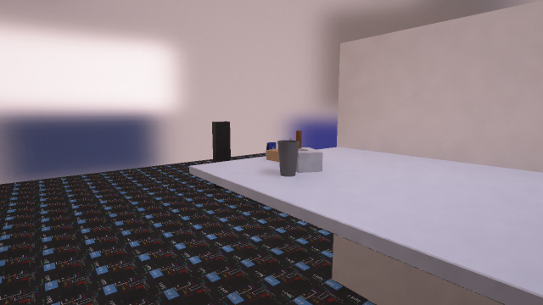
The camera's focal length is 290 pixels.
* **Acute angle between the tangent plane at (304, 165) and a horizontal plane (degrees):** 90
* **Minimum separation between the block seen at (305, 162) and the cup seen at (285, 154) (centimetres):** 1.7
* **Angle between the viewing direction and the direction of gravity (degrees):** 81
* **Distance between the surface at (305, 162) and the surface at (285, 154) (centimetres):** 10.2
